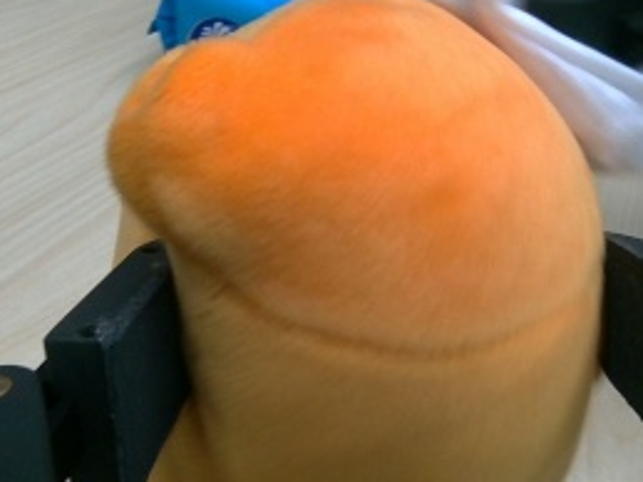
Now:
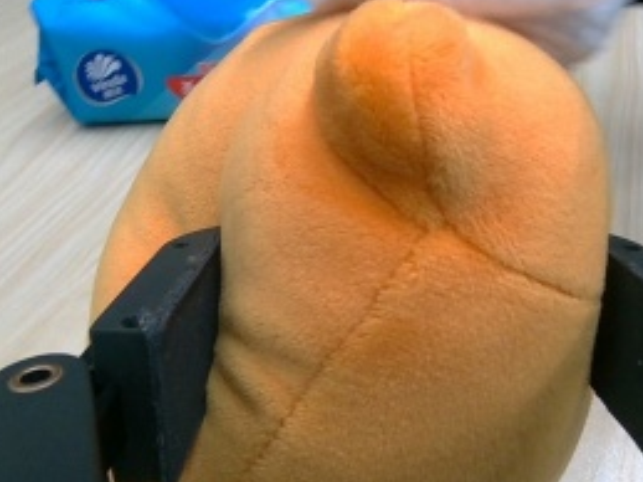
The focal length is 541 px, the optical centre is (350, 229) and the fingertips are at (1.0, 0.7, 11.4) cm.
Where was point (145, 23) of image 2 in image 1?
[269, 3]
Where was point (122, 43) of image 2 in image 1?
[243, 17]
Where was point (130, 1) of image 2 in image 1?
out of view
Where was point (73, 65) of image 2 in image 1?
[190, 26]
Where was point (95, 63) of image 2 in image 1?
[213, 29]
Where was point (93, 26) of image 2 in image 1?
out of view
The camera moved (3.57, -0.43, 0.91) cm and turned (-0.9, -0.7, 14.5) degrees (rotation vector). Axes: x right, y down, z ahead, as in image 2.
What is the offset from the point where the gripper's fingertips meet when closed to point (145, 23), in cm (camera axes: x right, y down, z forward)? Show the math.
Match in image 1: (269, 3)
Lens distortion: small
Without the rotation = (269, 3) rotated by (0.9, 0.7, -14.5) degrees = (220, 20)
Disparity in x = 220 - 145 = 75 px
Pixels from centre = 220 - 350 = -130 px
Depth = (focal length * move right - pixels from centre * move ahead) / disparity = (541 * 3.57 - (-130) * 0.91) / 75 = (1931.37 - (-118.3)) / 75 = 2049.67 / 75 = 27.3 cm
Right of the camera = (x - centre x) * depth / focal length = (145 - 350) * 27.3 / 541 = -10.3 cm
Down from the camera = (y - centre y) * depth / focal length = (23 - 229) * 27.3 / 541 = -10.4 cm
Offset = (right, down, depth) - fingertips = (-10.3, -10.4, 27.3) - (1.0, 0.7, 11.4) = (-11.3, -11.1, 15.9) cm
Between the fingers? no
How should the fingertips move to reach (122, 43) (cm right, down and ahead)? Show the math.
Match in image 1: (243, 17)
Lens distortion: small
Without the rotation = (243, 17) rotated by (0.9, 0.7, -14.5) degrees = (198, 41)
Disparity in x = 198 - 122 = 76 px
Pixels from centre = 198 - 350 = -152 px
Depth = (focal length * move right - pixels from centre * move ahead) / disparity = (541 * 3.57 - (-152) * 0.91) / 76 = (1931.37 - (-138.32)) / 76 = 2069.69 / 76 = 27.2 cm
Right of the camera = (x - centre x) * depth / focal length = (122 - 350) * 27.2 / 541 = -11.5 cm
Down from the camera = (y - centre y) * depth / focal length = (43 - 229) * 27.2 / 541 = -9.4 cm
Offset = (right, down, depth) - fingertips = (-11.5, -9.4, 27.2) - (1.0, 0.7, 11.4) = (-12.5, -10.1, 15.8) cm
Between the fingers? no
